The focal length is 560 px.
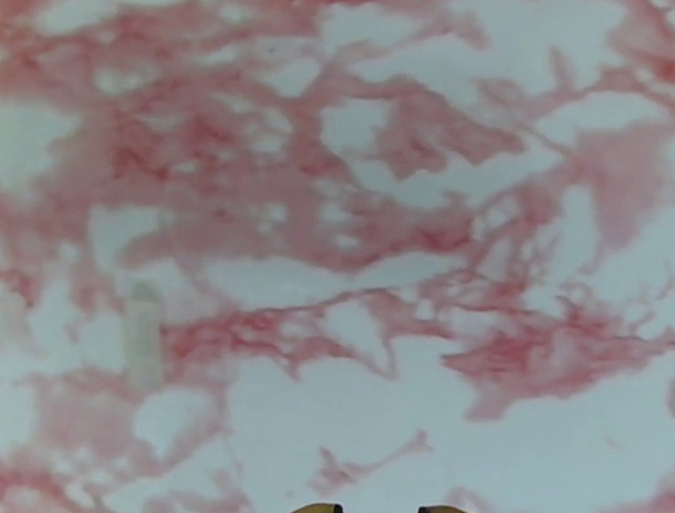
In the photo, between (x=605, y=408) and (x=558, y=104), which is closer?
(x=605, y=408)

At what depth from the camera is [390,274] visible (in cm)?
22.7

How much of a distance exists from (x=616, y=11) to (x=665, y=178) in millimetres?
93

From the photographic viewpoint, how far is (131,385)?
222mm

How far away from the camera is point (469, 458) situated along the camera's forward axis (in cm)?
21.5

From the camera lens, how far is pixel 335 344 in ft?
0.732

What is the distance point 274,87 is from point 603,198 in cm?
15.5

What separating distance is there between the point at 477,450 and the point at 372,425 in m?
0.045

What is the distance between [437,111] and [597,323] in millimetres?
116

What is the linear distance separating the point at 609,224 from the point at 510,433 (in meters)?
0.101

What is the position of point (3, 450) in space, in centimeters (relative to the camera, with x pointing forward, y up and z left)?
(21.8, -9.2, 16.2)

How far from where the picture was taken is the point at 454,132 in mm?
235

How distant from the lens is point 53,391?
222mm

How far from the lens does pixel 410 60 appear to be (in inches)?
9.48

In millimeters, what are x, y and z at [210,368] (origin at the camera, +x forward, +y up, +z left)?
(223, -45, 52)

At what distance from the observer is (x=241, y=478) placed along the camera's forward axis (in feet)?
0.708

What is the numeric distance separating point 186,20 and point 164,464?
20.3 cm

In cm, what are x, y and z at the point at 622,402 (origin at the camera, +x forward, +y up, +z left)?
(21.6, -6.5, -12.4)

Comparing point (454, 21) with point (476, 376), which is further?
point (454, 21)

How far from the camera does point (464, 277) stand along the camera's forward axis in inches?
8.90
